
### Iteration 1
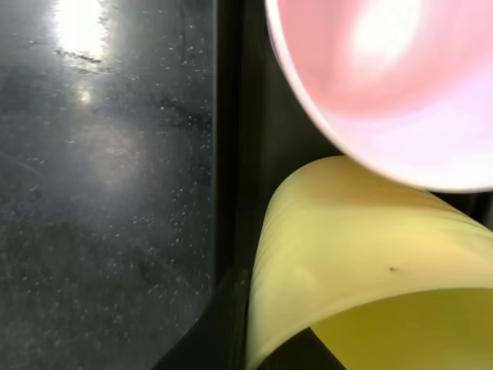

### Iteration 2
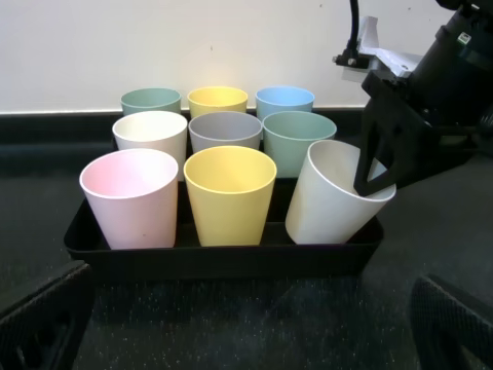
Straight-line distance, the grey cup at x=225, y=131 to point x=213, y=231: 14.8 cm.
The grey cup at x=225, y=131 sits 38.6 cm from the camera.
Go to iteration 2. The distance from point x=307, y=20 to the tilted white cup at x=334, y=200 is 30.3 cm.
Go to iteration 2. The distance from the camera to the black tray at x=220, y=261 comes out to 27.9 cm.
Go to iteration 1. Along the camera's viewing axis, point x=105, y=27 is 12.8 cm out.
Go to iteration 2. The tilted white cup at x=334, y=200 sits 26.0 cm from the camera.
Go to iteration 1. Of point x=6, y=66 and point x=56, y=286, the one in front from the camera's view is point x=6, y=66.
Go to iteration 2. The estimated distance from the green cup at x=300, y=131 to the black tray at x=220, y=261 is 19.6 cm.
